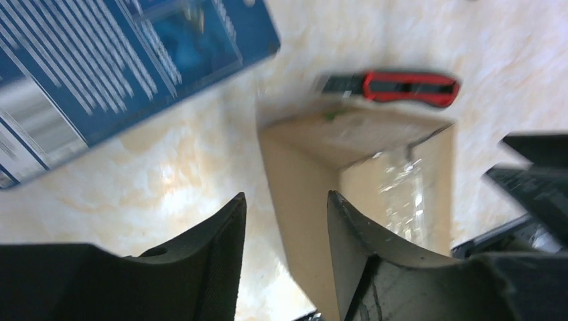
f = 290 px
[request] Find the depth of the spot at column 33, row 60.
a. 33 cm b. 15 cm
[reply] b
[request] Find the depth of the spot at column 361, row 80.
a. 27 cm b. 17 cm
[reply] a
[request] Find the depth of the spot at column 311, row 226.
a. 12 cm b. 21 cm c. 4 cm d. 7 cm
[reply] b
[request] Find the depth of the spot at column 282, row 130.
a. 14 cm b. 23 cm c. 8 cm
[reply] b
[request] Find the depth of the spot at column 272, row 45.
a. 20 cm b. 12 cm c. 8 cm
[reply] a
